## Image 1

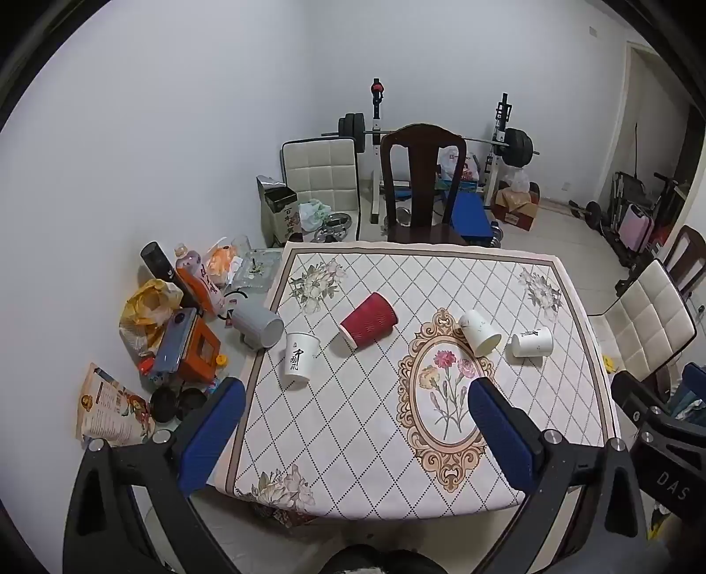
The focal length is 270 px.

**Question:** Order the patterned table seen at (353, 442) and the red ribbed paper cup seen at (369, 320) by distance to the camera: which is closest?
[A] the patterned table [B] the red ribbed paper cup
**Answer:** [A] the patterned table

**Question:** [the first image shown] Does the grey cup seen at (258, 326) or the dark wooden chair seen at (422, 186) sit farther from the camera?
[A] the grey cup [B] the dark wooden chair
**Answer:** [B] the dark wooden chair

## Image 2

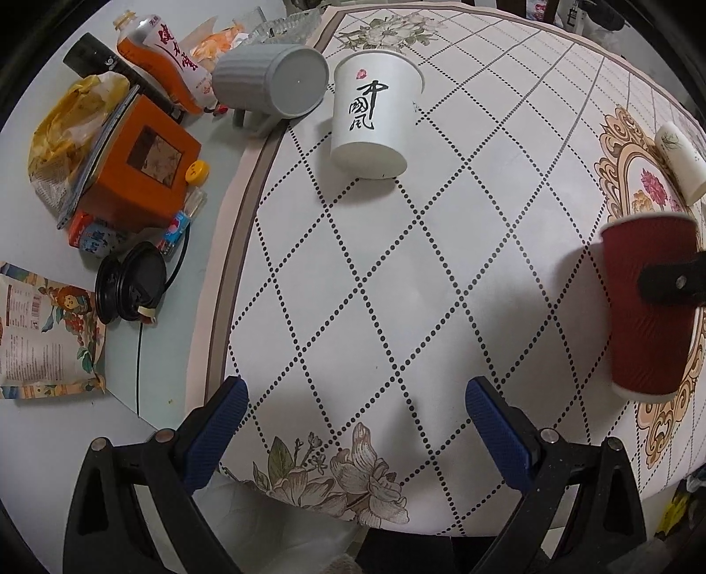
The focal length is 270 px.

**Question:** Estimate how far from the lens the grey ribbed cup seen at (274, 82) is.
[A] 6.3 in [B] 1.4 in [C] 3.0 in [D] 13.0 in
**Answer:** [A] 6.3 in

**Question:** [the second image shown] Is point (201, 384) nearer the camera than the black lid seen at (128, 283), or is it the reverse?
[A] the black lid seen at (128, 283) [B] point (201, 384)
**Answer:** [B] point (201, 384)

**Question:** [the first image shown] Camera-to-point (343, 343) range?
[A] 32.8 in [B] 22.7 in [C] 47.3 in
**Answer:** [B] 22.7 in

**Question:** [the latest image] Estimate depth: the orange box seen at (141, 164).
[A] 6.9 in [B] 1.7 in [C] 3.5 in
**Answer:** [A] 6.9 in

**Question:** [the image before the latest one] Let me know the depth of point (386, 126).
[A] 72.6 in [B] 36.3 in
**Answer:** [A] 72.6 in

